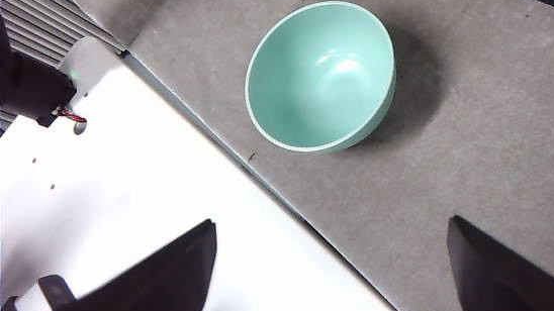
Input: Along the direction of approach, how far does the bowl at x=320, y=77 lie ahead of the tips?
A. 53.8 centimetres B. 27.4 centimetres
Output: B
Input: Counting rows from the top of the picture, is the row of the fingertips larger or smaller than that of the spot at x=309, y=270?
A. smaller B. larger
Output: A
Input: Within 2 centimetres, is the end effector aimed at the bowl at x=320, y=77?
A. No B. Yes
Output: A
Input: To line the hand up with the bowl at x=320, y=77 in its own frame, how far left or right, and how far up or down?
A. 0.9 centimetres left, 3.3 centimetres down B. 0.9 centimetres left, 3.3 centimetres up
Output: A
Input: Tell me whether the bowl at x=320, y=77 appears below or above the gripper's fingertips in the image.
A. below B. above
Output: B
